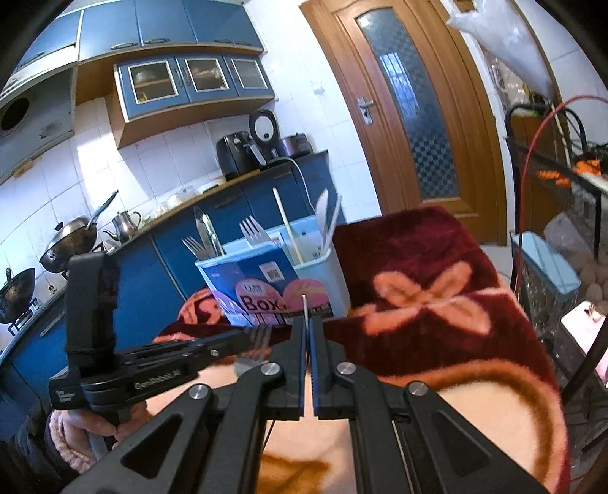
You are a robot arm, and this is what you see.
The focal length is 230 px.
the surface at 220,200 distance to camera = 90 cm.
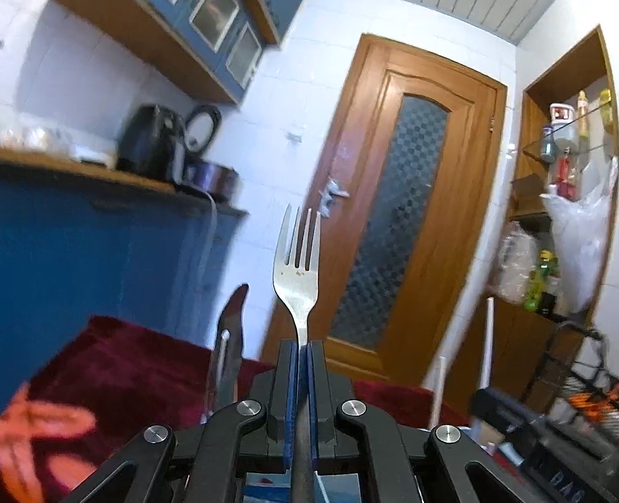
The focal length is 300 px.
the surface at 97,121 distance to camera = 88 cm.
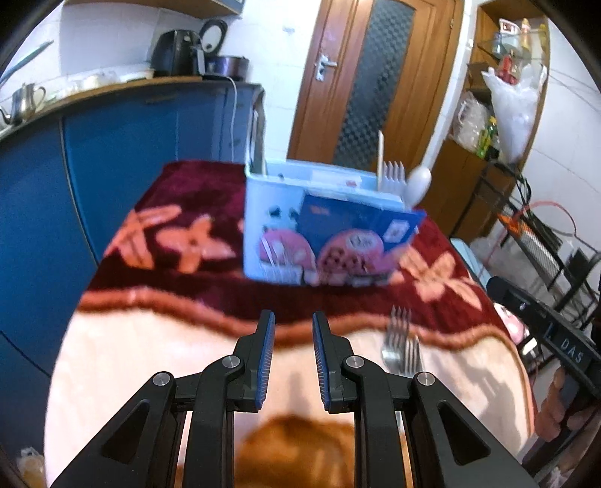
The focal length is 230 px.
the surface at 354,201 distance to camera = 17 cm.
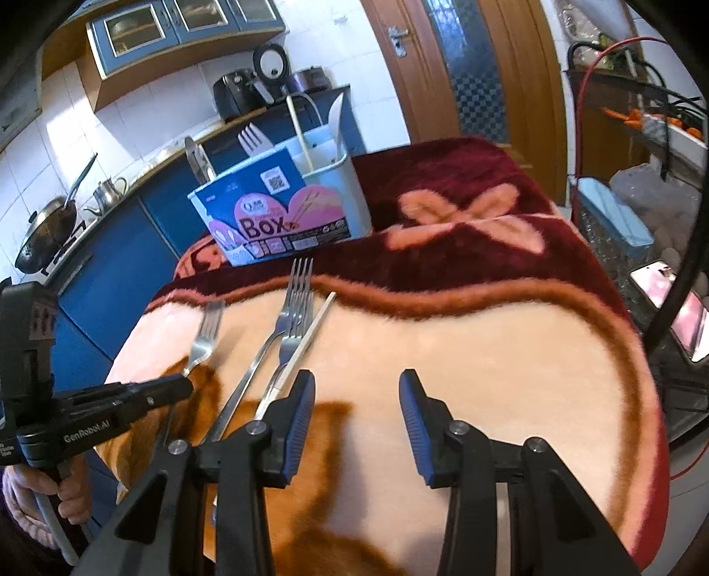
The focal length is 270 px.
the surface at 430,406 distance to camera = 9 cm.
